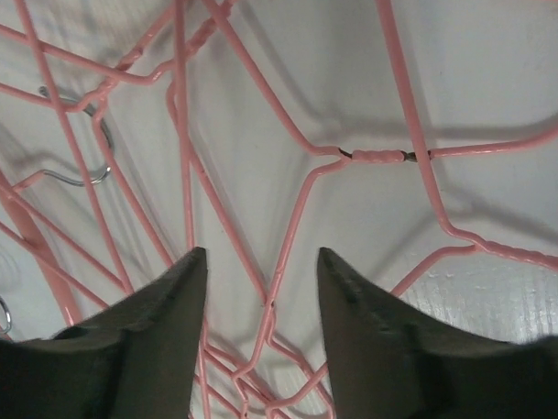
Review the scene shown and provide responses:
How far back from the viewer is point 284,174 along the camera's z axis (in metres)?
0.183

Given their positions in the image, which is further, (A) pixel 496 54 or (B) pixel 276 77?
(B) pixel 276 77

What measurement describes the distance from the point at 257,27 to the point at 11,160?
0.573 ft

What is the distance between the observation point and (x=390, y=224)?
7.02 inches

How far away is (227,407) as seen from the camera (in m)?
0.271

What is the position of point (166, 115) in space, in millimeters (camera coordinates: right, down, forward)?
(-54, -45, 187)

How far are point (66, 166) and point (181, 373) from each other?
6.97 inches

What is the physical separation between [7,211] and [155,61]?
0.497 ft

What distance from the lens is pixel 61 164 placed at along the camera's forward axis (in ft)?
0.720

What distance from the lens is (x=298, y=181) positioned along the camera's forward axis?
18.3 centimetres

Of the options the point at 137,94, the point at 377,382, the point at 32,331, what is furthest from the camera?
the point at 32,331

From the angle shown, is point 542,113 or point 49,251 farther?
point 49,251

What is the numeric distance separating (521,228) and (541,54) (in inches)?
2.64

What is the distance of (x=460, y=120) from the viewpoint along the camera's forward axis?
0.152 m

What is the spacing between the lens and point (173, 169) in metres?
0.199

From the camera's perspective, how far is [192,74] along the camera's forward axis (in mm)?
174

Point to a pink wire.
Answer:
(287, 253)

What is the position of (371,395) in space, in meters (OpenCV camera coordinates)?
(0.016, 0.032, 0.069)
